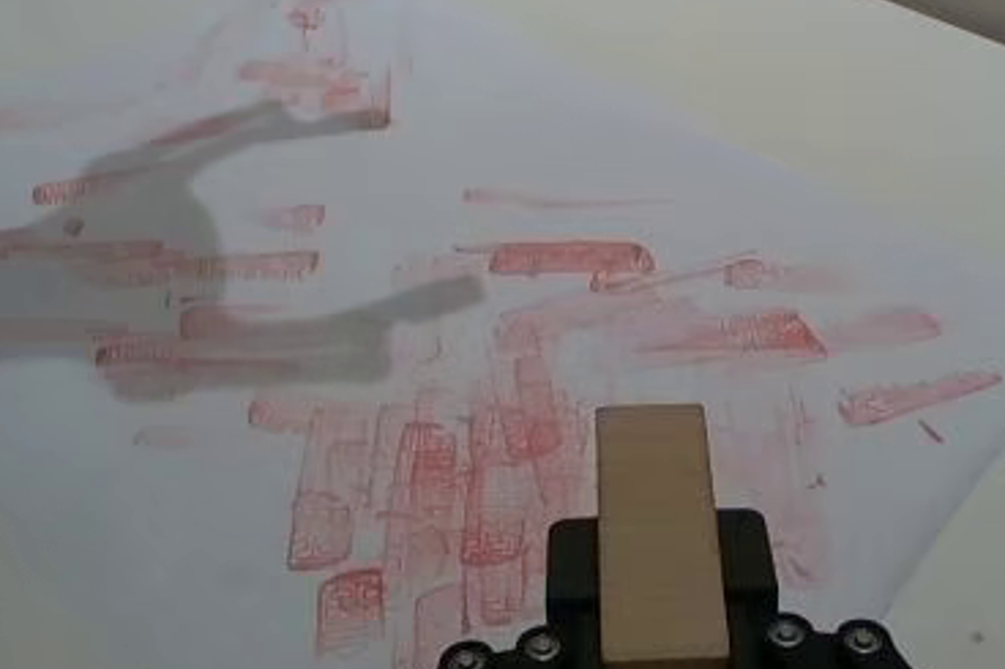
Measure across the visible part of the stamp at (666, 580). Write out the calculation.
True size ≈ 1.7 cm
Edges: (599, 584), (725, 578)
Size in the image = sqrt((725 - 599)^2 + (584 - 578)^2) = 126 px
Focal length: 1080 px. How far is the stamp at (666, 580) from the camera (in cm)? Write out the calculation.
Depth = focal length * true size / size in the image = 1080 * 1.7 / 126 = 14.6 cm
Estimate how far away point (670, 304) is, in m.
0.27
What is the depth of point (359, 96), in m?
0.34
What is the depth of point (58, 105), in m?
0.33
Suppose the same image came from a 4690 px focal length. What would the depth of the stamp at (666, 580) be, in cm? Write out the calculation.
Depth = focal length * true size / size in the image = 4690 * 1.7 / 126 = 63.3 cm
